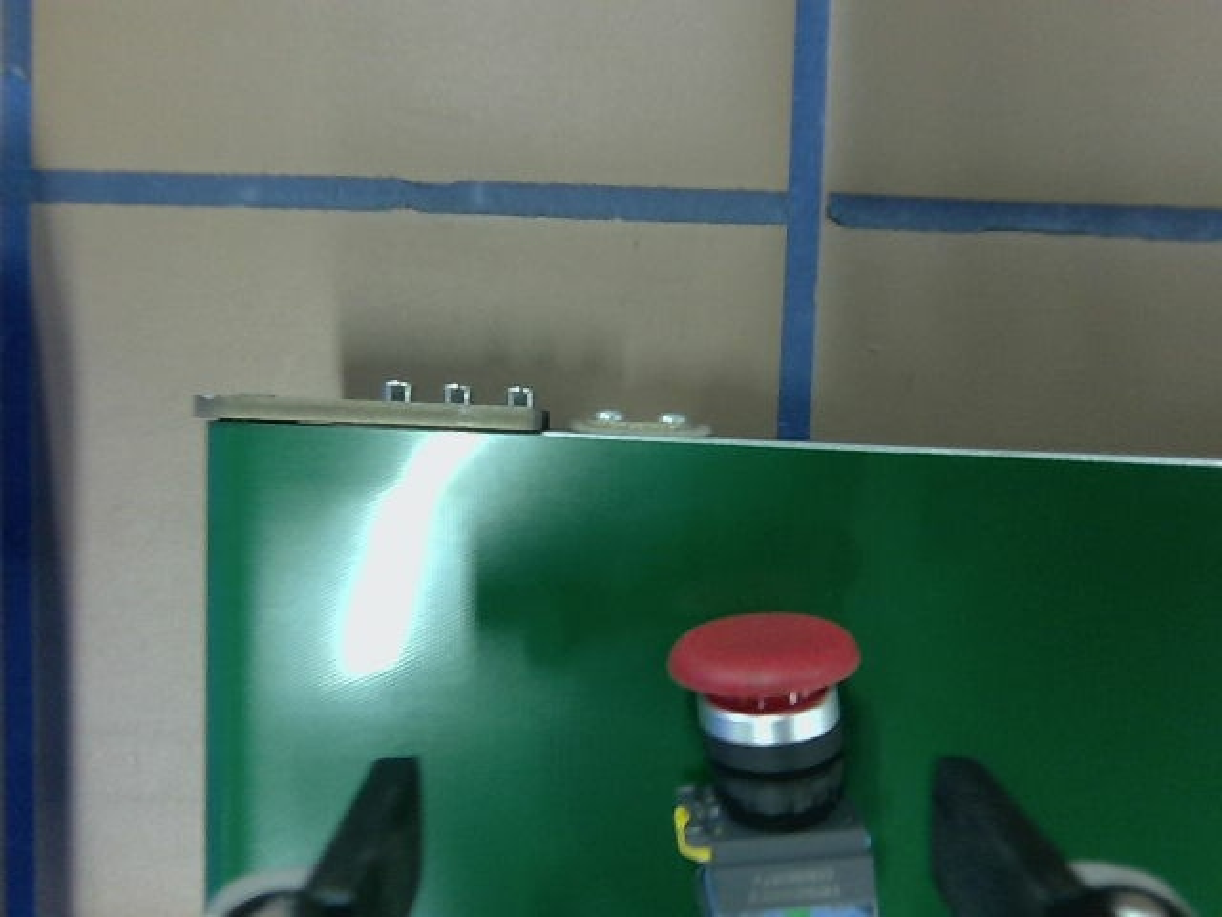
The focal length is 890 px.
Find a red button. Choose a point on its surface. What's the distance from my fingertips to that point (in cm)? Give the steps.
Where the fingertips would meet: at (684, 779), depth ≈ 16.0 cm
Red button: at (770, 654), depth ≈ 19.7 cm
Ahead = object depth - fingertip depth = 19.7 - 16.0 = 3.7 cm
Right of the fingertips ≈ 2.2 cm
Down from the fingertips ≈ -1.5 cm
Distance = √(ahead² + right² + down²) = √(3.7² + 2.2² + (-1.5)²) = 4.6 cm
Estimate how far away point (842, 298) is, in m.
0.268
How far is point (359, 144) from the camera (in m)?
0.266
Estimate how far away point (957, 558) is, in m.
0.205
